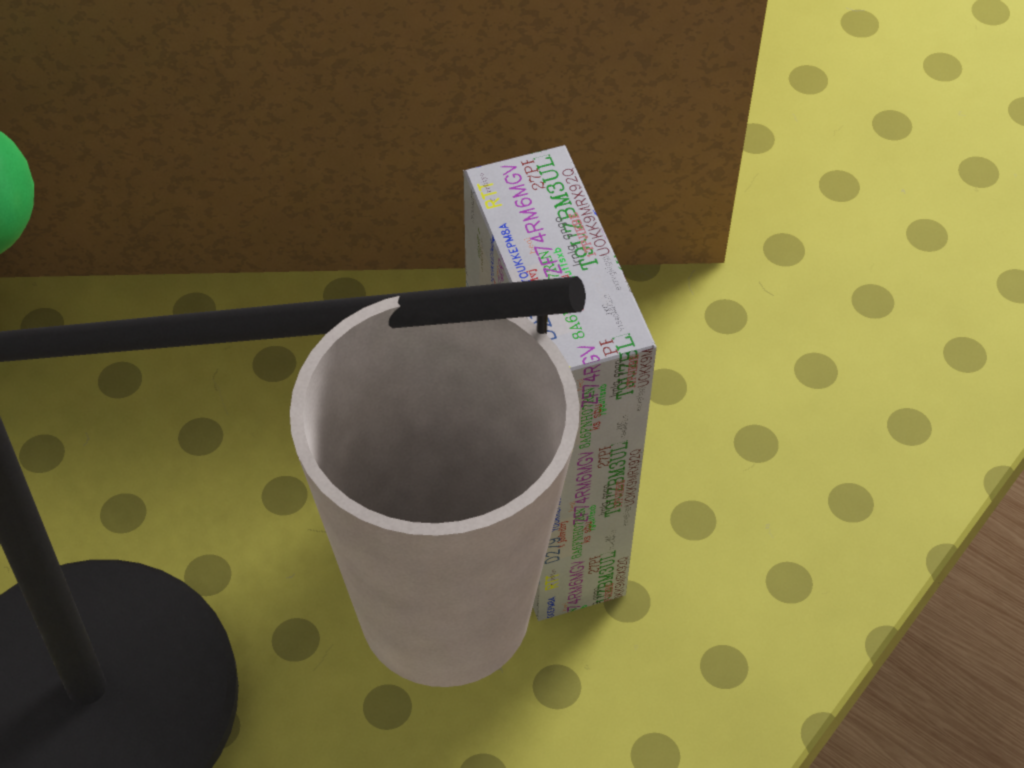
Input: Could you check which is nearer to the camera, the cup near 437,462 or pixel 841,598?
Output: The cup near 437,462.
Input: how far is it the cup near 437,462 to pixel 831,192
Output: 0.42 m.
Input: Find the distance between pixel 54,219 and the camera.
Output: 0.81 m.
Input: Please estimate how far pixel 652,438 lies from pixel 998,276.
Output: 0.18 m.
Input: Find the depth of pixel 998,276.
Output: 0.85 m.
